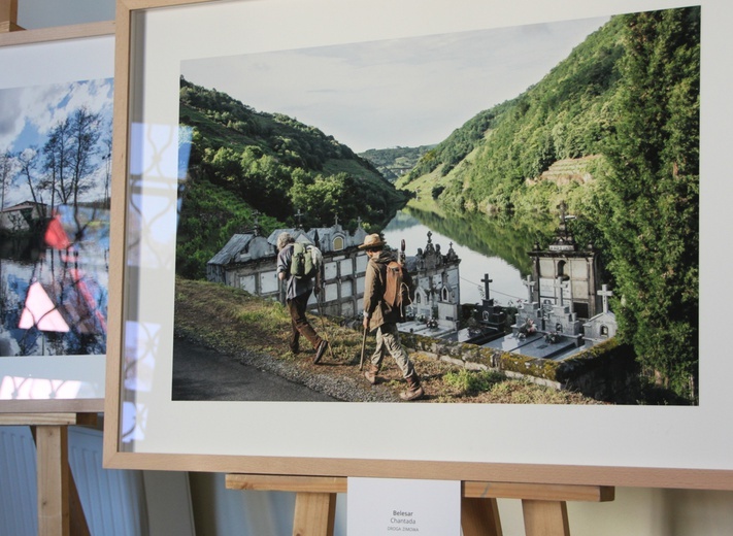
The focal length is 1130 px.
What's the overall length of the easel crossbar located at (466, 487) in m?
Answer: Approx. 0.52 metres.
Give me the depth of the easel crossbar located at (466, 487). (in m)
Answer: Approx. 1.52 metres.
